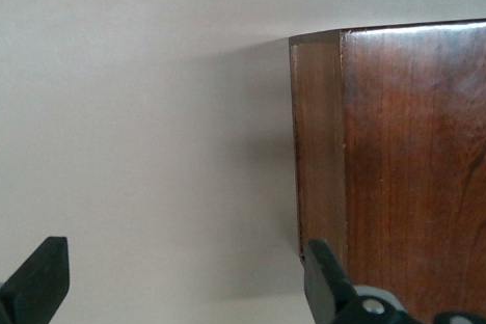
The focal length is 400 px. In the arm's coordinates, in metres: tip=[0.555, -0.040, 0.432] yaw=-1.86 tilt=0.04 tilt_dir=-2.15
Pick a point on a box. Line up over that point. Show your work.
Box: pixel (437, 187)
Going straight down, the gripper lands at: (195, 121)
Gap right in the image ~ 0.249 m
Gap up in the image ~ -0.049 m
Image right, in the arm's axes = (cos(yaw), sin(yaw)) = (cos(-1.86), sin(-1.86)) = (-0.285, -0.958)
Image up, in the arm's axes = (-sin(yaw), cos(yaw)) = (0.958, -0.285)
Move = gap right * image right + gap up * image up = 0.249 * (-0.285, -0.958) + (-0.049) * (0.958, -0.285) = (-0.118, -0.225) m
Goal = tip + move = (0.555, -0.040) + (-0.118, -0.225) = (0.437, -0.265) m
Length of the move = sqrt((-0.118)**2 + (-0.225)**2) = 0.254 m
Already lined up (within 0.02 m)? 0.254 >= 0.02, so no
